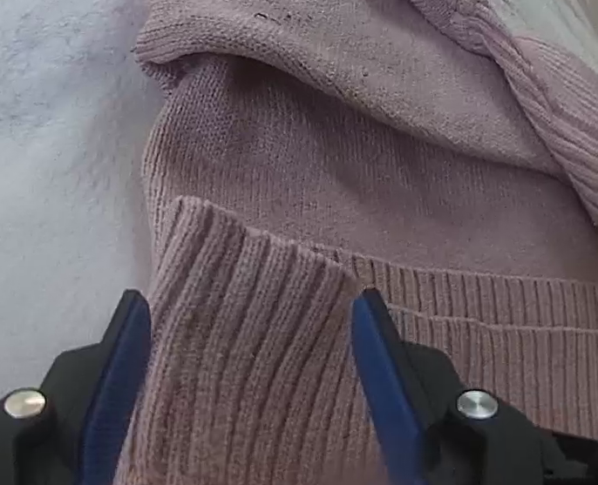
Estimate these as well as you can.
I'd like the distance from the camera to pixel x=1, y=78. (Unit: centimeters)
Around 19.2 cm.

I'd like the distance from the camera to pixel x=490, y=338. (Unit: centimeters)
Around 22.4 cm.

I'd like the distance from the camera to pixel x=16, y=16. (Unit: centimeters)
Around 20.7 cm.

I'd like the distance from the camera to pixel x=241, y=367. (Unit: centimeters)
Around 15.7 cm.

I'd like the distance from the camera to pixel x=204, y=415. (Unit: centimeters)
Around 14.7 cm.

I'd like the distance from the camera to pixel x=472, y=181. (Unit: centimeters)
Around 26.0 cm.

